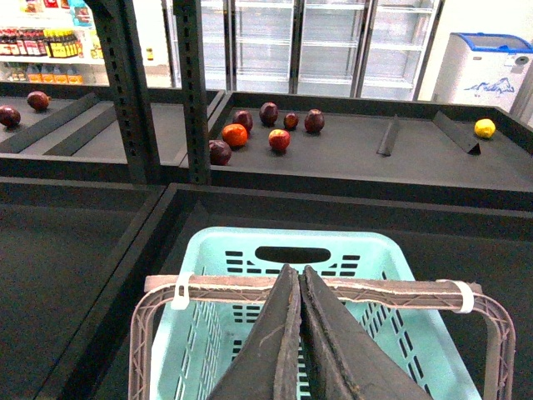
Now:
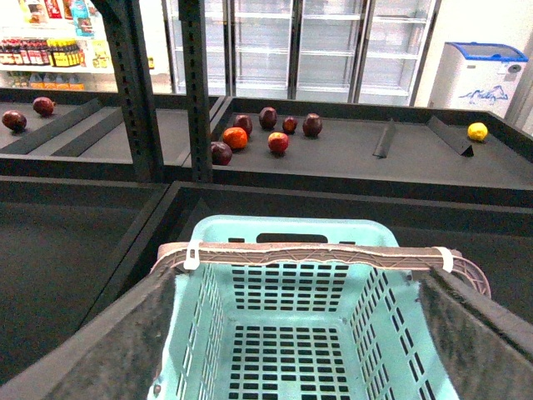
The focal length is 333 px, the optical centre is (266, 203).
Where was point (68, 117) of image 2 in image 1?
[63, 112]
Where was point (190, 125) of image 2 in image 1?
[186, 124]
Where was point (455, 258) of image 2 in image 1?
[475, 296]
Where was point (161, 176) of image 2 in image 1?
[157, 177]
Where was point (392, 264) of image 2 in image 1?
[405, 302]
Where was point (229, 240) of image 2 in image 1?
[226, 254]
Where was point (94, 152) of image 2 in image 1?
[88, 151]
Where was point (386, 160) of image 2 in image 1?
[391, 158]
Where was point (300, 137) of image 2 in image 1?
[301, 134]
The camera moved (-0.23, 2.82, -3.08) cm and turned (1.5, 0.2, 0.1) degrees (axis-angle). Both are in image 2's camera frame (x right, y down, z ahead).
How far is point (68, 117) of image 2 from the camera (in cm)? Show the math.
Same point in image 1: (63, 112)
Lens distortion: small
Without the rotation = (63, 112) rotated by (-1.5, -0.2, -0.1) degrees = (63, 121)
Shift in x = 63 - 68 = -5 px, too small to triangulate
Depth by eye: about 139.0 cm
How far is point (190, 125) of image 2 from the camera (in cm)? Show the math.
Same point in image 1: (186, 124)
Lens distortion: small
Without the rotation = (186, 124) rotated by (-1.5, -0.2, -0.1) degrees = (185, 133)
Shift in y = 133 - 125 = 8 px, too small to triangulate
Depth by eye: about 76.7 cm
